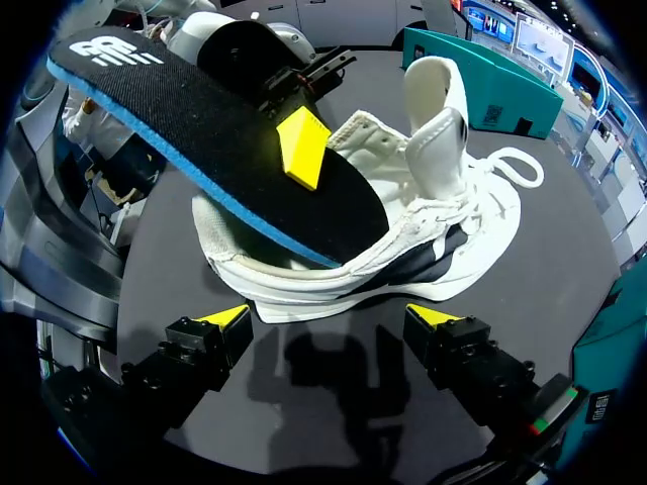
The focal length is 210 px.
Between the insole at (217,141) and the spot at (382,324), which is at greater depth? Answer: the spot at (382,324)
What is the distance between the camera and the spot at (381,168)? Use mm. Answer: 145 millimetres
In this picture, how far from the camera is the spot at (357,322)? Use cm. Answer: 17 centimetres
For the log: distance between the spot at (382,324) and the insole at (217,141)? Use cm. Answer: 17 centimetres
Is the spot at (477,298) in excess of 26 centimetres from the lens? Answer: no
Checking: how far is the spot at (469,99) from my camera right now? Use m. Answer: 0.27 metres
